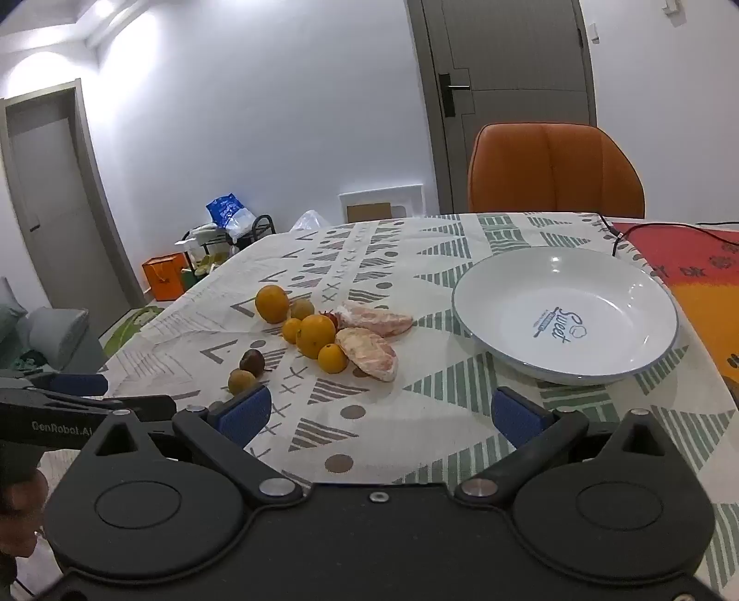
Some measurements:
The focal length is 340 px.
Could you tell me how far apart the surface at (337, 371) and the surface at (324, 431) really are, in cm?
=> 6.3 cm
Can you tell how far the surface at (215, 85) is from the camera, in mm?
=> 1564 mm
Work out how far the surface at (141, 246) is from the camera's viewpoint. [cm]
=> 228.9 cm
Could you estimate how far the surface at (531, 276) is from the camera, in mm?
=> 330 mm
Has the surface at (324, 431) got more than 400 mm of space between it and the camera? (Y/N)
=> N
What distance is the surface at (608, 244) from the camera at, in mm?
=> 395 mm
